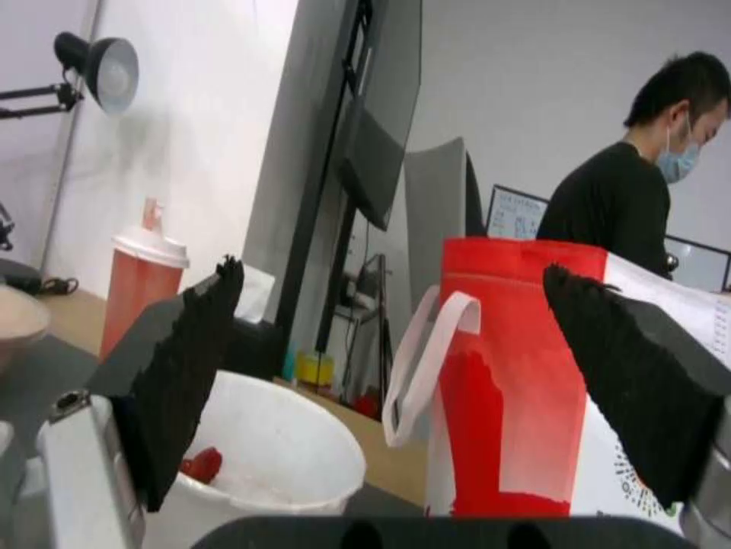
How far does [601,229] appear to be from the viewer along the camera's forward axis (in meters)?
0.939

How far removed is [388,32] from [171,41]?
0.554m

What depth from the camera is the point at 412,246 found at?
6.707ft

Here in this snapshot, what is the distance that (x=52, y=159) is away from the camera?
94.5cm

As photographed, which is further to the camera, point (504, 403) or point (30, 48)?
point (30, 48)

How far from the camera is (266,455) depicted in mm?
441

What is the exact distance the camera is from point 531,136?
2776 mm

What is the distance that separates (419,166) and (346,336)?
759 millimetres

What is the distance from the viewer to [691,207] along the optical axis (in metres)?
2.385

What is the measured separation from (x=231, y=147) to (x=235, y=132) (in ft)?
0.097

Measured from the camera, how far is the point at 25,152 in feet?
3.103

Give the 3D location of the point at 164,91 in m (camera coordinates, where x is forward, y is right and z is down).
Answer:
(0.937, -0.514, -0.349)

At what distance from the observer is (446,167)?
1.670 metres

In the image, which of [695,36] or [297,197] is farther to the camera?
[695,36]

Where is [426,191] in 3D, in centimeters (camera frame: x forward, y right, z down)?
(185.8, 29.8, -31.0)

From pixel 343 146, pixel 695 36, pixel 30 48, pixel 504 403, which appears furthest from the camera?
pixel 695 36

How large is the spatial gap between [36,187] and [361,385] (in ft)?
7.333

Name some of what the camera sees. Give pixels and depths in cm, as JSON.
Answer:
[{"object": "white bowl", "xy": [274, 457], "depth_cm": 43.9}, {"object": "white-and-red takeout bag", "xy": [518, 380], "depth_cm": 24.2}]
